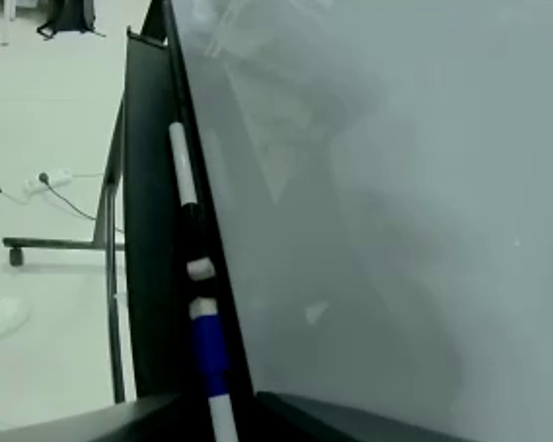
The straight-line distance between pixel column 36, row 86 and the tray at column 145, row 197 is 1.444 m.
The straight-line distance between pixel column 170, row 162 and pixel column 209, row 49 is 0.090 m.
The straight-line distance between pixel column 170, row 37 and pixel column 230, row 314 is 0.264 m.
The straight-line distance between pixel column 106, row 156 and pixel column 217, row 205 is 1.103 m.
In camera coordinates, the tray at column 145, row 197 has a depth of 0.145 m.
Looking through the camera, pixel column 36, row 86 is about 1.002 m away.
